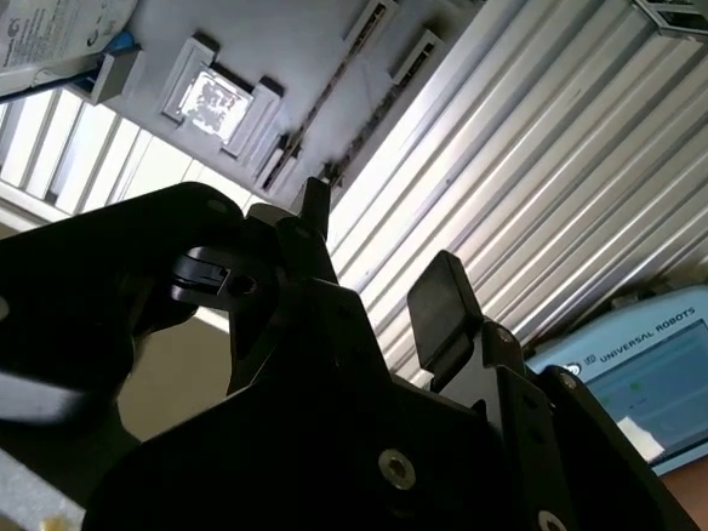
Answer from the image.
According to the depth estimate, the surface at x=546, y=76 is 31.1 cm from the camera.
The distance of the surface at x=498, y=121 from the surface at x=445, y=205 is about 6.9 cm.
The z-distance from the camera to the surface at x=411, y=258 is 38.2 cm.
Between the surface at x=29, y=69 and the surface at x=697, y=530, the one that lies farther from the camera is the surface at x=29, y=69.
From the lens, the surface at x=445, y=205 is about 35.7 cm away.
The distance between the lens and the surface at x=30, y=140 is 32.8 cm.
